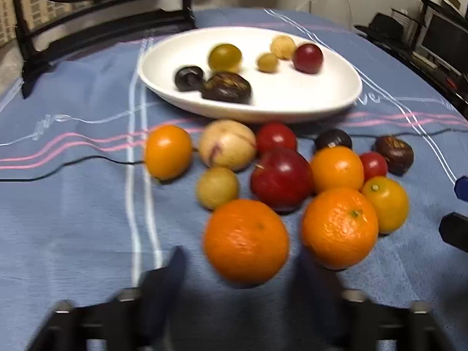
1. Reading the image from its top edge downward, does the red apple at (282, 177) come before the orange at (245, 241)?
yes
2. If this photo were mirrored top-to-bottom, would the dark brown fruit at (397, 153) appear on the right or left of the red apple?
right
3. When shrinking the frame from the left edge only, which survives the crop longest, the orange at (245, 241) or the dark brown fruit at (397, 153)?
the dark brown fruit
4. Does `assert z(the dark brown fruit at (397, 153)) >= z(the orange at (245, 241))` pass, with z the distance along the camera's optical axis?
yes
